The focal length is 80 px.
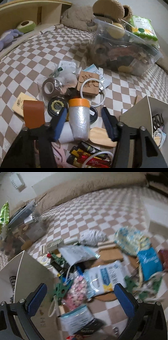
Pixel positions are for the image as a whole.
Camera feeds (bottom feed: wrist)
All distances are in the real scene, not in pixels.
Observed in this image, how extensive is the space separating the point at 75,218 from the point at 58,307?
15.18 inches

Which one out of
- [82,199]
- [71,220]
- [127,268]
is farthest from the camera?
[82,199]

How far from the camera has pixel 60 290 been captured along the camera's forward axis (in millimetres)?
160

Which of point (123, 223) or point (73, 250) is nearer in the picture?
point (73, 250)

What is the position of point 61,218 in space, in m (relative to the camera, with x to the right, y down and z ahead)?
(-0.129, -0.222, 0.426)

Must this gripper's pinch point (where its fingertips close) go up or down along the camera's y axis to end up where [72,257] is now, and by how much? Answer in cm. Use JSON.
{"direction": "up", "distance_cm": 4.1}

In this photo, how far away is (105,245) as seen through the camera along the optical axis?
0.688 feet

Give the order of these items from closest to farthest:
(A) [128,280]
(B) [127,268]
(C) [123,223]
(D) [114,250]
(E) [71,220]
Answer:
(A) [128,280]
(B) [127,268]
(D) [114,250]
(C) [123,223]
(E) [71,220]

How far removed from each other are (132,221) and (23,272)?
0.377 m

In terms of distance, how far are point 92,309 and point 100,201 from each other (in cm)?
55.9

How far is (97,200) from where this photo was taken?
44.9 cm

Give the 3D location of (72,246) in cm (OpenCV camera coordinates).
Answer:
(-3.2, -2.6, 21.1)

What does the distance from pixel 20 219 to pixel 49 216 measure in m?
0.308

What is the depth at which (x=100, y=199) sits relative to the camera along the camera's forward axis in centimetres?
44.9

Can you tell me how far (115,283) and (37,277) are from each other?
0.168 meters

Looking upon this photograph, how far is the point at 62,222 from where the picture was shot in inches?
15.65

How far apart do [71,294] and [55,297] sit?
4.1 centimetres

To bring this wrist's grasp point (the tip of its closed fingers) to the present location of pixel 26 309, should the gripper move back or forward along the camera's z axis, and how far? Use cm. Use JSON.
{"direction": "back", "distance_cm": 7.8}

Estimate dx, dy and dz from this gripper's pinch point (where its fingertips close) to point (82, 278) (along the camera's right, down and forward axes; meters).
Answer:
(0.001, 0.005, 0.042)

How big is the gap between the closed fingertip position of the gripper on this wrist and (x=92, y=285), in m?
0.041

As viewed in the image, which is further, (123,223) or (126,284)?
(123,223)

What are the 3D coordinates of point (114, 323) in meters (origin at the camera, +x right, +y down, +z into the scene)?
(0.064, 0.136, 0.111)

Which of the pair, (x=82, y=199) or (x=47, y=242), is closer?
(x=47, y=242)

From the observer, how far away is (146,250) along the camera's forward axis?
14.4 cm

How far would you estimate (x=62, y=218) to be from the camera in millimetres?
427

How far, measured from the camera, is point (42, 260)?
0.257 m

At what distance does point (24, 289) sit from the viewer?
0.104 metres
